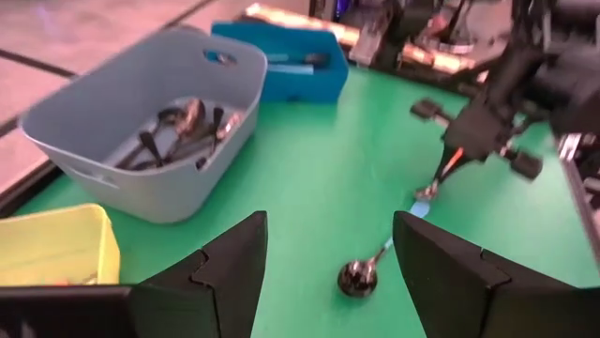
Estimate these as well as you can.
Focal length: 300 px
Relative to my gripper, is the grey bin at x=86, y=122 on the left or the right? Answer: Left
Along the approach vector, what's the offset from the TCP to the grey bin at x=86, y=122? (Unit: inches) Answer: Approximately 10.6 in
